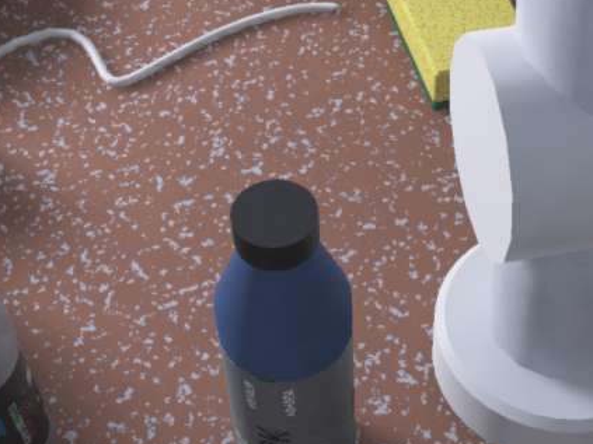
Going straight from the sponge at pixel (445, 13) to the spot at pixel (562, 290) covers 25 cm.
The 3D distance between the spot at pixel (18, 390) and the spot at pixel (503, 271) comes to 20 cm.
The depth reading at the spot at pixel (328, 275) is 43 cm.
